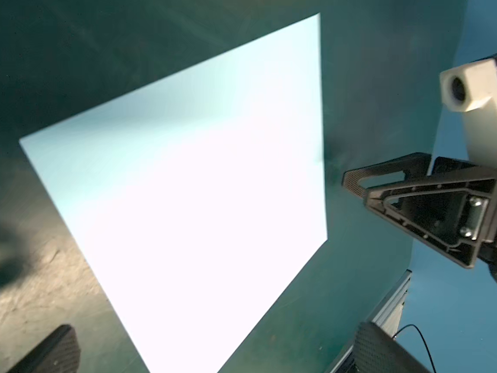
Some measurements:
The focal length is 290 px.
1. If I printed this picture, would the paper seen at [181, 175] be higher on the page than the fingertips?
yes
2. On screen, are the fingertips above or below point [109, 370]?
above
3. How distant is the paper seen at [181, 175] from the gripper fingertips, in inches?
2.7
